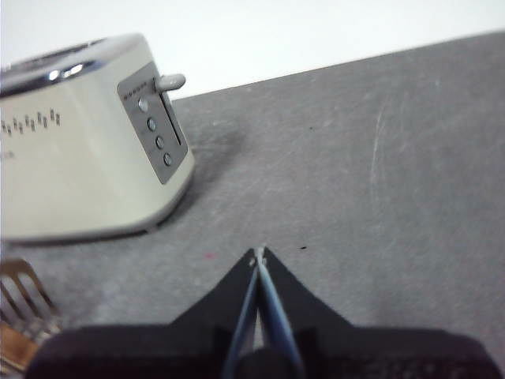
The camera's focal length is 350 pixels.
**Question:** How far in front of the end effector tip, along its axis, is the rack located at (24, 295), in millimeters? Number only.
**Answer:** 157

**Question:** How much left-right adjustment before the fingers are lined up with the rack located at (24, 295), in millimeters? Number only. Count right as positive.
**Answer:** -208

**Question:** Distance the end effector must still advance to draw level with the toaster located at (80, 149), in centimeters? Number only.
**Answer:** 21.4

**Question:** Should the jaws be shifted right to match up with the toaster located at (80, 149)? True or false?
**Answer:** False.

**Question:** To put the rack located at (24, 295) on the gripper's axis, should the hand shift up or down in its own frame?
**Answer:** down

